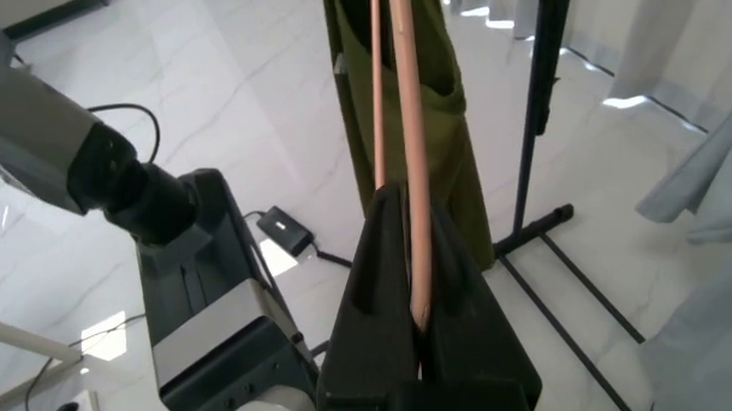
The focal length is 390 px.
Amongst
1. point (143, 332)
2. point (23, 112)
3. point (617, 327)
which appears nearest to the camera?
point (23, 112)

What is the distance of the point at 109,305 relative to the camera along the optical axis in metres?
1.328

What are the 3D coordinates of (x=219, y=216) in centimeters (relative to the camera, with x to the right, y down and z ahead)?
(-18.4, 1.4, 49.0)

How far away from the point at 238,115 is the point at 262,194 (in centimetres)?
52.3

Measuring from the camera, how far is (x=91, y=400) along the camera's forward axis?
3.693ft

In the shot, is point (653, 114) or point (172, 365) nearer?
point (172, 365)

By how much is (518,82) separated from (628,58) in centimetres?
38.7

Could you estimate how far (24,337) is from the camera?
109.0 cm

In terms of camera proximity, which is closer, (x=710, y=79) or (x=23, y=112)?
(x=23, y=112)

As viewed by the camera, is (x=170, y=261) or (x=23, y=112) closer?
(x=23, y=112)

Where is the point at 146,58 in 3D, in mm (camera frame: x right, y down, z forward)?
(-1370, -920, 2406)

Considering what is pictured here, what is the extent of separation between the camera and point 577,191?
120.7 cm

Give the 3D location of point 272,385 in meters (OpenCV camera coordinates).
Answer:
(-0.092, 0.177, 0.380)

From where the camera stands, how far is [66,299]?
1410 millimetres

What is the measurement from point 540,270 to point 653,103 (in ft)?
2.476

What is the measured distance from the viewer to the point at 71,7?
301.2 cm

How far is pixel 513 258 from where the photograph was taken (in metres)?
1.139

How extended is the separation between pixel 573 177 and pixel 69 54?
11.029 ft

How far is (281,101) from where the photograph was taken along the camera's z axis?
5.813 feet

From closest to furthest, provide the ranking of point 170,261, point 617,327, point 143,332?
point 170,261
point 617,327
point 143,332

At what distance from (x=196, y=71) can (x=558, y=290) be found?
2066 millimetres

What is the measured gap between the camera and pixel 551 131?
135.9 cm
